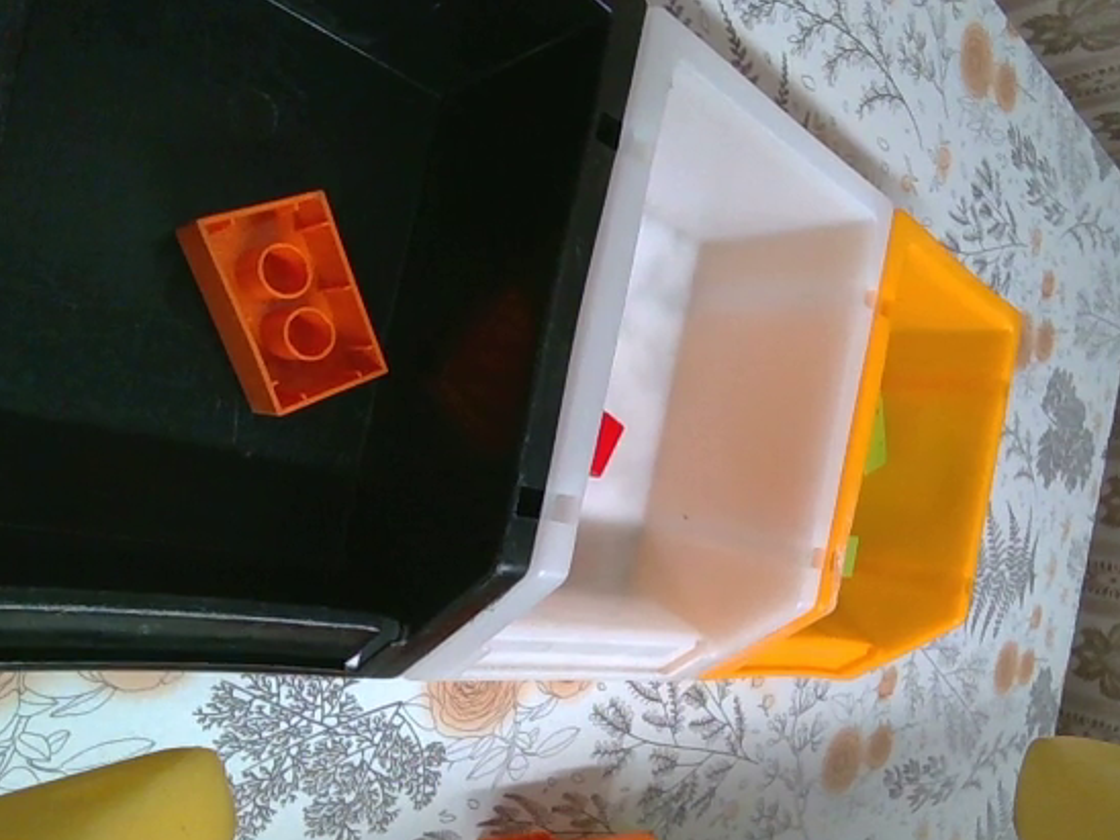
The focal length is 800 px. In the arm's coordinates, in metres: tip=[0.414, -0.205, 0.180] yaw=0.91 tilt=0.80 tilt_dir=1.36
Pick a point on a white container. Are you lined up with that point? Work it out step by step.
White container: at (734, 303)
Where the gripper would land if lowered straight down: (268, 597)
Error right in the image ≈ 0.181 m
Error up in the image ≈ 0.075 m
Image right, in the arm's axes = (cos(yaw), sin(yaw)) = (cos(0.91), sin(0.91)) = (0.614, 0.790)
Image up, in the arm's axes = (-sin(yaw), cos(yaw)) = (-0.790, 0.614)
Move = error right × image right + error up × image up = 0.181 × (0.614, 0.790) + 0.075 × (-0.790, 0.614) = (0.052, 0.189) m
Target = tip + move = (0.414, -0.205) + (0.052, 0.189) = (0.466, -0.016) m
Length of the move = √(0.052² + 0.189²) = 0.196 m
Lined up (within 0.02 m)? 0.196 ≥ 0.02, so no
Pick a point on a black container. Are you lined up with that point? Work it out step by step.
Black container: at (152, 610)
Where the gripper would land if lowered straight down: (268, 597)
Error right in the image ≈ -0.023 m
Error up in the image ≈ 0.002 m
Image right, in the arm's axes = (cos(yaw), sin(yaw)) = (cos(0.91), sin(0.91)) = (0.614, 0.790)
Image up, in the arm's axes = (-sin(yaw), cos(yaw)) = (-0.790, 0.614)
Move = error right × image right + error up × image up = -0.023 × (0.614, 0.790) + 0.002 × (-0.790, 0.614) = (-0.016, -0.017) m
Target = tip + move = (0.414, -0.205) + (-0.016, -0.017) = (0.398, -0.222) m
Length of the move = √((-0.016)² + (-0.017)²) = 0.023 m
Lined up (within 0.02 m)? 0.023 ≥ 0.02, so no
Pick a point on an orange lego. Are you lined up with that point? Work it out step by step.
Orange lego: at (285, 301)
Where the gripper would land if lowered straight down: (268, 597)
Error right in the image ≈ 0.016 m
Error up in the image ≈ 0.068 m
Image right, in the arm's axes = (cos(yaw), sin(yaw)) = (cos(0.91), sin(0.91)) = (0.614, 0.790)
Image up, in the arm's axes = (-sin(yaw), cos(yaw)) = (-0.790, 0.614)
Move = error right × image right + error up × image up = 0.016 × (0.614, 0.790) + 0.068 × (-0.790, 0.614) = (-0.044, 0.054) m
Target = tip + move = (0.414, -0.205) + (-0.044, 0.054) = (0.370, -0.151) m
Length of the move = √((-0.044)² + 0.054²) = 0.070 m
Lined up (within 0.02 m)? 0.070 ≥ 0.02, so no
